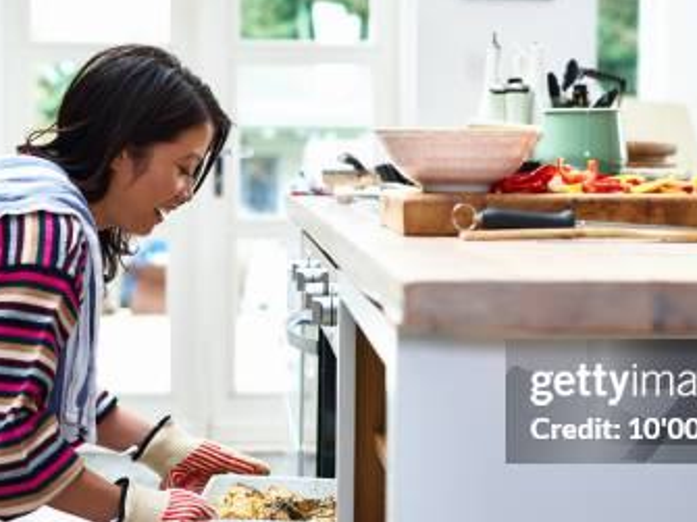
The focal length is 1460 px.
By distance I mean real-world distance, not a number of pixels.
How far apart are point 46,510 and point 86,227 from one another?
2776mm

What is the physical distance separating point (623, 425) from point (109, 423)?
48.3 inches

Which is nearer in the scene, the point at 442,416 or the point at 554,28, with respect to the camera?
the point at 442,416

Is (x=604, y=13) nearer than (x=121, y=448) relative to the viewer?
No

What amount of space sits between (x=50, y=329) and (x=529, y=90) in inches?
59.4

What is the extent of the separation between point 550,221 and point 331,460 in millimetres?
1094

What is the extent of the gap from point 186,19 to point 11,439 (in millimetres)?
3928

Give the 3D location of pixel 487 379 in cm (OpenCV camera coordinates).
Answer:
(11, 9, 111)

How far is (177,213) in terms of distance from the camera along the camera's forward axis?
5263mm

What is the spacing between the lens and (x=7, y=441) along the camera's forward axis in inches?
59.5

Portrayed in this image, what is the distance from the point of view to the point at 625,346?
3.74ft

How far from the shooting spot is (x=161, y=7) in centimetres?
529

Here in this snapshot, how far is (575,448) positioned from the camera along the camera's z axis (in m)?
1.13

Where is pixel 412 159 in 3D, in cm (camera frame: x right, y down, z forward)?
(8, -12, 171)

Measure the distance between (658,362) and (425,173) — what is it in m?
0.63

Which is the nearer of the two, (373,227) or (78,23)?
(373,227)

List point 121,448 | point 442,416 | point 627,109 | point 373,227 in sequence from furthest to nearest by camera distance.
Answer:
1. point 627,109
2. point 121,448
3. point 373,227
4. point 442,416

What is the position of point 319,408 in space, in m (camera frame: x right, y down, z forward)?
(-0.05, 0.26, 2.57)

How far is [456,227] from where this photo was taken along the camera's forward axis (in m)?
1.61

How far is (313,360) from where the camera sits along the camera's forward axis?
2731 mm

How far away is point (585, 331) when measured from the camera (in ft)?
3.62

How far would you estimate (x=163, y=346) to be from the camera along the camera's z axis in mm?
5384

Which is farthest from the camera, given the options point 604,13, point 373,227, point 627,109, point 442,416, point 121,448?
point 604,13
